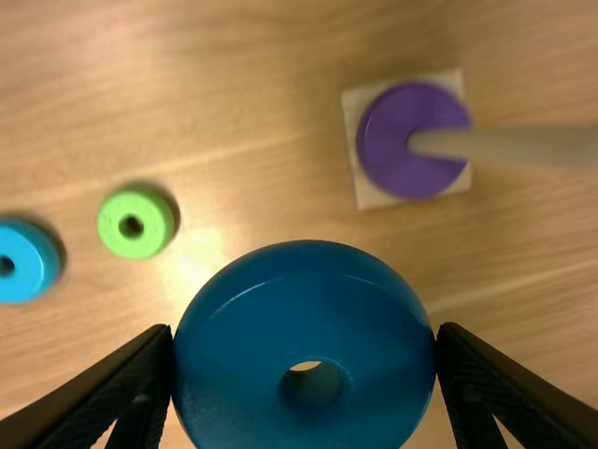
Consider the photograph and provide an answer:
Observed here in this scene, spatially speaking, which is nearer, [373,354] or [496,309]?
[373,354]

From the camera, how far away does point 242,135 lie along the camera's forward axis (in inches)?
10.43

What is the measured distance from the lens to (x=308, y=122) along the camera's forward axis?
266mm

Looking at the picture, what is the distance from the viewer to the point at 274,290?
0.082 m

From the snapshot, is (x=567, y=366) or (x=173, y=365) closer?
(x=173, y=365)

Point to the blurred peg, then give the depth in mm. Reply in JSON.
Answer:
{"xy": [523, 144], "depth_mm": 126}

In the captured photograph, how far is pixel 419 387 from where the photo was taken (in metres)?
0.090

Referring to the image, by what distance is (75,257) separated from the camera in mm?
277

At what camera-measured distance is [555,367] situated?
0.327 metres

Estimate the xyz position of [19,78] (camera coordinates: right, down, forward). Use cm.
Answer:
(-19.3, -9.8, 24.7)

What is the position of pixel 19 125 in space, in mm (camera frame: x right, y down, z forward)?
(-199, -68, 254)

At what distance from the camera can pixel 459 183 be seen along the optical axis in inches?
10.54

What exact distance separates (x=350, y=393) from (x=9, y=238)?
27.0cm

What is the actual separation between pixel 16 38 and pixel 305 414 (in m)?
0.297

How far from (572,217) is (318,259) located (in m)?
0.302

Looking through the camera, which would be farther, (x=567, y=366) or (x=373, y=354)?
(x=567, y=366)

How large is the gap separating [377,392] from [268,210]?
20.1 centimetres

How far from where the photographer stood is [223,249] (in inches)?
11.15
